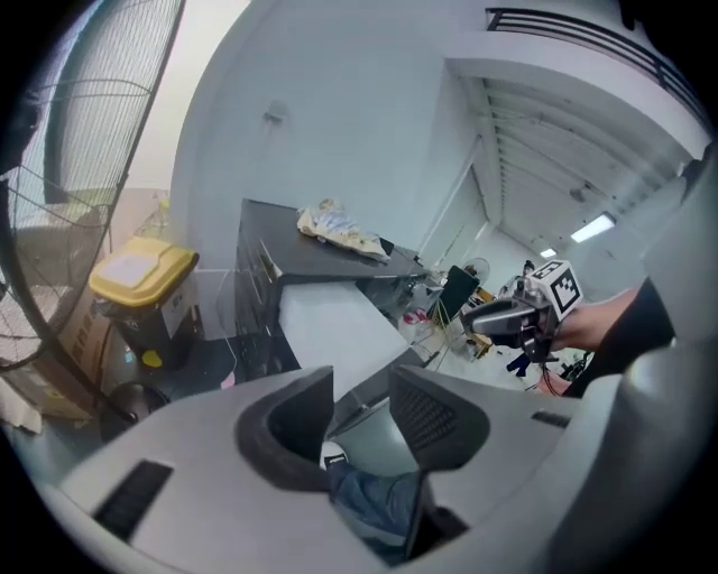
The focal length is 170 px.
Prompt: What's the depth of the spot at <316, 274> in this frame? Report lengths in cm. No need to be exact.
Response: 29

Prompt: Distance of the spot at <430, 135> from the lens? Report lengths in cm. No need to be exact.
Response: 104

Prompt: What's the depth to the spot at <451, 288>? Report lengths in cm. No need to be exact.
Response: 258

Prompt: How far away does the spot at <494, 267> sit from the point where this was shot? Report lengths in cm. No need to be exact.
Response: 422

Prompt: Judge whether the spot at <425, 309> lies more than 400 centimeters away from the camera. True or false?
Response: false

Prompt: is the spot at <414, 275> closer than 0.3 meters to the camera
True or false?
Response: false

